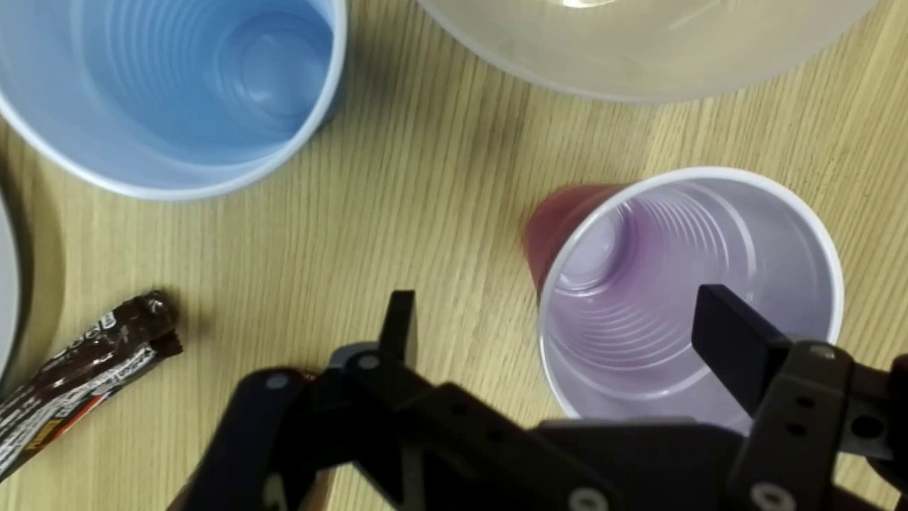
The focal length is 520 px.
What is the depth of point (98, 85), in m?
0.151
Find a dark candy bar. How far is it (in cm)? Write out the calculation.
Pixel: (92, 384)
Endpoints: (58, 354), (96, 406)
Size in the image = sqrt((96 - 58)^2 + (406 - 354)^2) = 64 px
Physical size: about 3.2 cm
Distance = focal length * physical size / size in the image = 520 * 3.2 / 64 = 26.0 cm
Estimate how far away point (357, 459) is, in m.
0.117
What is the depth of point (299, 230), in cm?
26.4
